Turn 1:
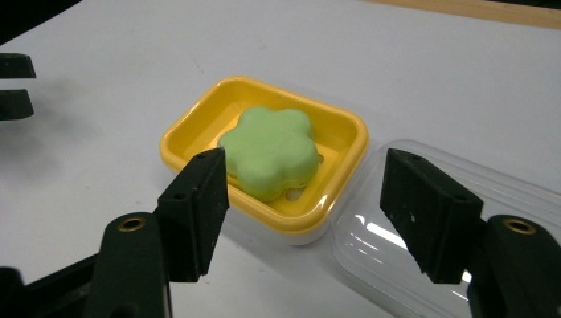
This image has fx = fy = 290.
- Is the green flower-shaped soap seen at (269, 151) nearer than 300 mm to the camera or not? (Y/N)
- Y.
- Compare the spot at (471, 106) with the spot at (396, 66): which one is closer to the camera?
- The spot at (471, 106).
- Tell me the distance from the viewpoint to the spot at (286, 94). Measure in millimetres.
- About 212 mm.
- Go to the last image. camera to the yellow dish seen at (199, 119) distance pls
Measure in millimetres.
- About 223 mm.
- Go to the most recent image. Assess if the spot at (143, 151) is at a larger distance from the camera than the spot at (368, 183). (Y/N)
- Y.
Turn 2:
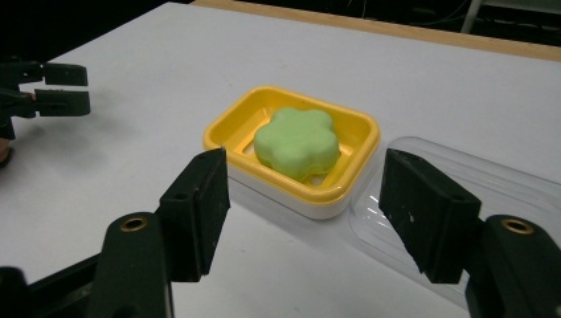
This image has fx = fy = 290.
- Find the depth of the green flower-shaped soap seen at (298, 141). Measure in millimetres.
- About 208 mm.
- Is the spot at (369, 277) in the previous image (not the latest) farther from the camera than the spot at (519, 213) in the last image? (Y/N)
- N.
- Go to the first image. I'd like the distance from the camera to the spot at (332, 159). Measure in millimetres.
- About 204 mm.
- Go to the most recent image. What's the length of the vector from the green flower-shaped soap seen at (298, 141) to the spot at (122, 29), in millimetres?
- About 481 mm.
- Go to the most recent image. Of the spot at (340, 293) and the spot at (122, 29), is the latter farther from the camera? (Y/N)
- Y.
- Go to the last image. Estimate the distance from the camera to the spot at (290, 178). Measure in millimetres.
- About 198 mm.
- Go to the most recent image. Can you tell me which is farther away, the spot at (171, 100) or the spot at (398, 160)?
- The spot at (171, 100).
